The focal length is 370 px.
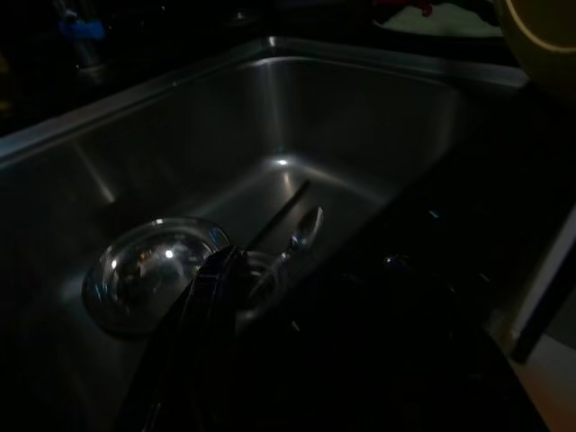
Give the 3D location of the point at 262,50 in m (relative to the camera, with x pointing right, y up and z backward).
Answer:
(-0.042, 0.254, -0.560)

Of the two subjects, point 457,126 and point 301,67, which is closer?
point 457,126

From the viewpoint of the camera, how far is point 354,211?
0.538 m

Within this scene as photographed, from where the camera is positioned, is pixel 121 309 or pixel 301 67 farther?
pixel 301 67

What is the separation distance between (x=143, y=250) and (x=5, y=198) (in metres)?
0.153

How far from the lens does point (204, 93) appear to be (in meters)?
0.508

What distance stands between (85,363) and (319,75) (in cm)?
47.0

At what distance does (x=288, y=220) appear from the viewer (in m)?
0.548

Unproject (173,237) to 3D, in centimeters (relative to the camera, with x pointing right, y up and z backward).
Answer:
(-15.0, -3.0, -46.4)

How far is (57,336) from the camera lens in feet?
1.355

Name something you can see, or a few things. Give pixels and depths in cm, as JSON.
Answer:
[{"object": "spoon", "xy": [301, 229], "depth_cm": 47.5}, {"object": "small steel bowl", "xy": [152, 275], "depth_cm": 43.8}]

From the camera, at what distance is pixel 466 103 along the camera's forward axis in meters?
0.401

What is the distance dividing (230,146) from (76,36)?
0.237 meters

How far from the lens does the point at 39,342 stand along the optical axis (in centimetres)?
39.9

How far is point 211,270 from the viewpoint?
97 mm

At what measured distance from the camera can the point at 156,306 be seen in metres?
0.413

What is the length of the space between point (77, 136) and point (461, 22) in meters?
0.485
